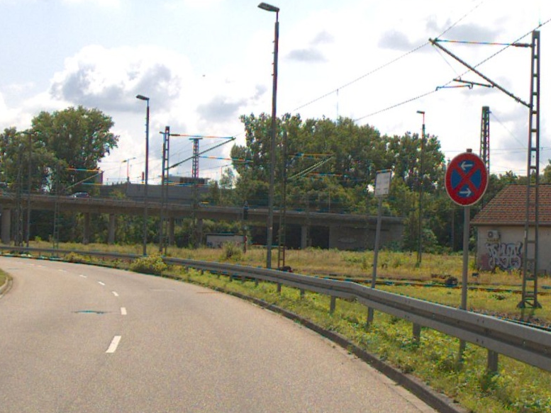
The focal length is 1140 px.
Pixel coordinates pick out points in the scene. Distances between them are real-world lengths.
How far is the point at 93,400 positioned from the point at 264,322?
11.9 meters

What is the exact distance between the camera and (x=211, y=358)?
16.1 m

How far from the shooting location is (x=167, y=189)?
62.0 meters

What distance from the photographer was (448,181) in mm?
13501

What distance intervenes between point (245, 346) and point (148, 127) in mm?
55496

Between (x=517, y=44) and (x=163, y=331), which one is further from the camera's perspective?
(x=517, y=44)

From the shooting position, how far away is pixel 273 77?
43865mm

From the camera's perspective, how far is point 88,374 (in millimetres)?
14081

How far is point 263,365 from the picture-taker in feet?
49.9

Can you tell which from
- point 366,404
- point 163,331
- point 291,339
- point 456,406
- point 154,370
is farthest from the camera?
point 163,331

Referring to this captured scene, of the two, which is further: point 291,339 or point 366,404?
point 291,339

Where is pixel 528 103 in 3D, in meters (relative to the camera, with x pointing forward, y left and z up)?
(32.74, -7.24, 2.83)

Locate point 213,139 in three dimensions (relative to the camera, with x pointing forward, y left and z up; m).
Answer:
(63.14, 3.44, 3.54)

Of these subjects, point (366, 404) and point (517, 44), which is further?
point (517, 44)

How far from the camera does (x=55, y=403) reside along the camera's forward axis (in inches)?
449

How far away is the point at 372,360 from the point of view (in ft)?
50.1

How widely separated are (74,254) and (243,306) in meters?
52.2

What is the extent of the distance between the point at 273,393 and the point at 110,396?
1726 millimetres

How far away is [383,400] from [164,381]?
2.88 m

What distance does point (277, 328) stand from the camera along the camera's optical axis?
22.0m

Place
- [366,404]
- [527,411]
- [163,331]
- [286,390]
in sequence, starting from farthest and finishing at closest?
[163,331]
[286,390]
[366,404]
[527,411]

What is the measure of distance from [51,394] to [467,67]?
22.3 metres

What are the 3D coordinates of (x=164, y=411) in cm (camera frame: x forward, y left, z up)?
(1089, 106, -187)
